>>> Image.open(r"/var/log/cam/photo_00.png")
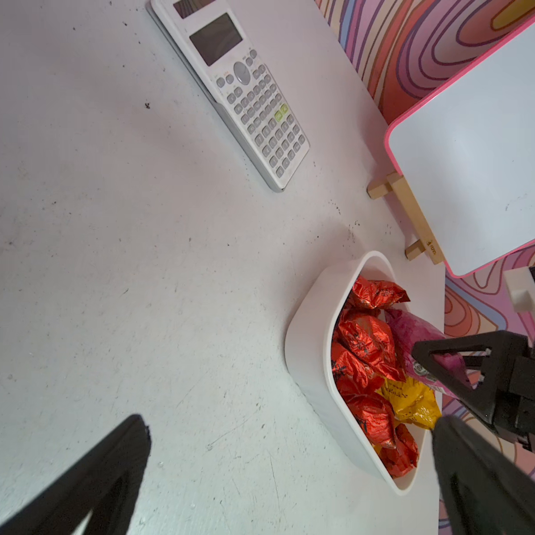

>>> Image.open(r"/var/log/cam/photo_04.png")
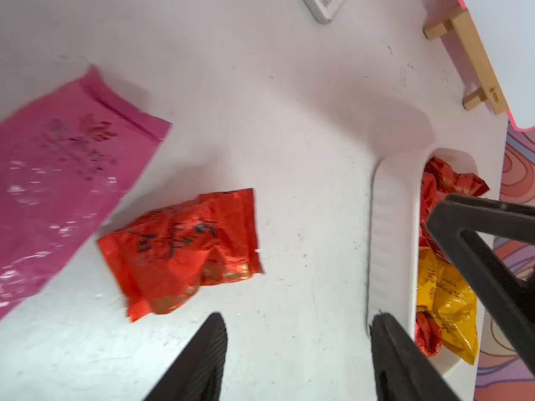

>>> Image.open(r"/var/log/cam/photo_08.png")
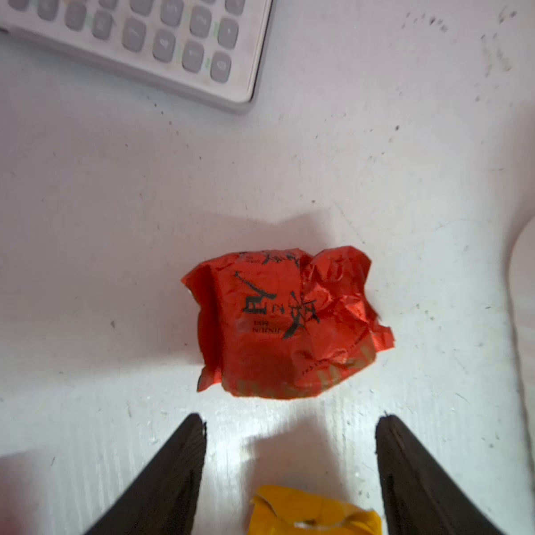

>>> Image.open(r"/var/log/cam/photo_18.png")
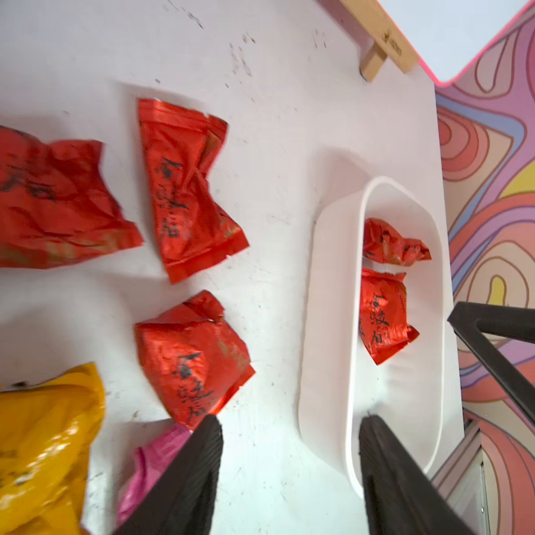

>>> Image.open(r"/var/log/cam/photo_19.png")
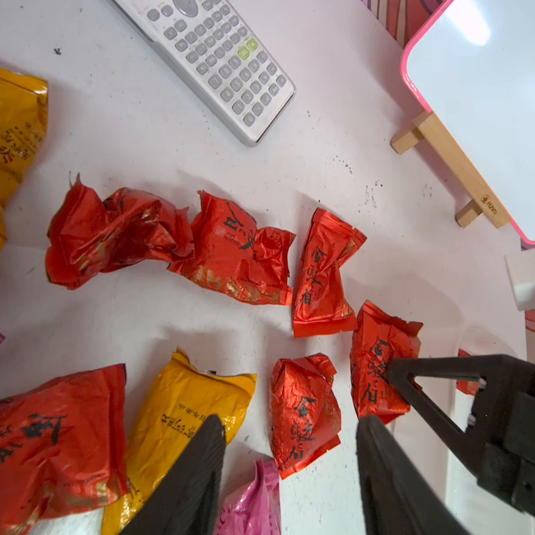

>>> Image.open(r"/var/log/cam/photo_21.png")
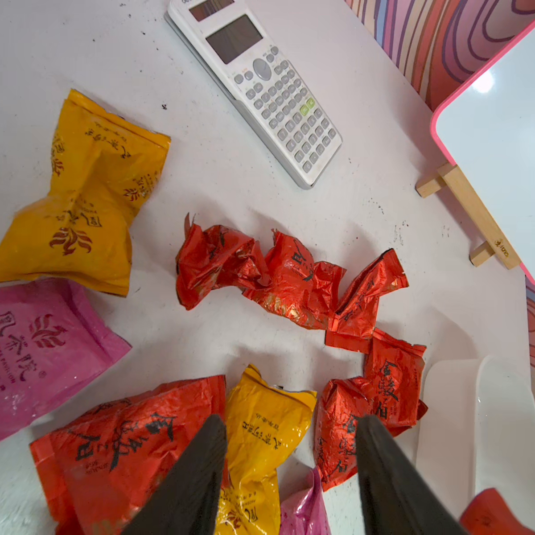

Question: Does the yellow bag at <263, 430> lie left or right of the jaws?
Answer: Left.

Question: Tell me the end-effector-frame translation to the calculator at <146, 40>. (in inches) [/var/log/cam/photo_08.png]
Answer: 2.3 inches left; 4.3 inches up; 3.3 inches forward.

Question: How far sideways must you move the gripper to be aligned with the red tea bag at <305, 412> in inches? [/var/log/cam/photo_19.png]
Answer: 0.4 inches right.

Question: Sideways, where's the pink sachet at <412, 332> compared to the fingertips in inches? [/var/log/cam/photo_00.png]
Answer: 5.1 inches right.

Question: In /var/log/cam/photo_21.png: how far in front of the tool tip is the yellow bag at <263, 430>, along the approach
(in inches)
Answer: 2.3 inches.

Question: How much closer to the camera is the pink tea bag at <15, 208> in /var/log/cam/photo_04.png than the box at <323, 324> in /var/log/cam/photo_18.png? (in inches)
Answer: 4.9 inches.

